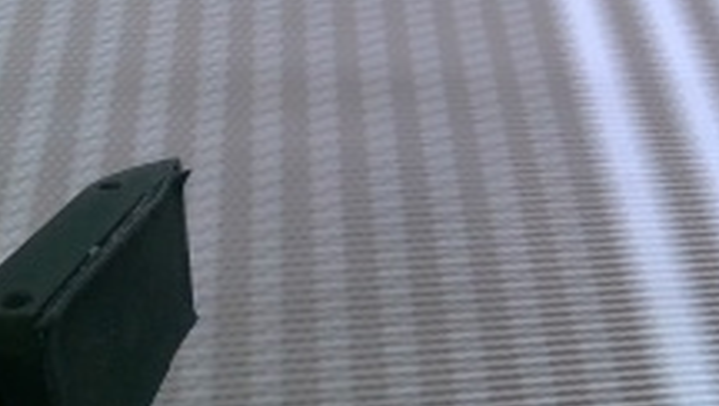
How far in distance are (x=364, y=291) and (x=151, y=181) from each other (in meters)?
0.06

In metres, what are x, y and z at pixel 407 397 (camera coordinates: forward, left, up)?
(0.136, -0.009, -0.036)

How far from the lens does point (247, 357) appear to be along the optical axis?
0.456 feet

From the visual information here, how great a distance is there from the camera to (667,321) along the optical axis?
14.4cm

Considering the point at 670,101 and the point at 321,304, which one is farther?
the point at 670,101

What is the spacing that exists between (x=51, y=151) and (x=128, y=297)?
0.09 meters

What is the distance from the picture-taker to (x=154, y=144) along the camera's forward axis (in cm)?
16.1

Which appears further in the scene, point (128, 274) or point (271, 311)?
point (271, 311)

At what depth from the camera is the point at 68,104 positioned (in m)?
0.17

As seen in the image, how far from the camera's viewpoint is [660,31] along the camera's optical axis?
18.1 centimetres

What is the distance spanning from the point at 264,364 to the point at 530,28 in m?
0.11

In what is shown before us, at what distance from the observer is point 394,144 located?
0.533ft

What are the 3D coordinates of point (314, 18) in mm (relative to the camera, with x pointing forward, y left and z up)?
(180, 11, 46)

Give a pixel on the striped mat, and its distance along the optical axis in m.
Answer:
(464, 94), 0.169 m

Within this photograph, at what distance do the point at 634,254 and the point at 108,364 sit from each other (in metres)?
0.11

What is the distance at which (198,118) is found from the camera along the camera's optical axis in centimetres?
16.4

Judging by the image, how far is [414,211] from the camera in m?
0.15

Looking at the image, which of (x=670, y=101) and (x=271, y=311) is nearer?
(x=271, y=311)
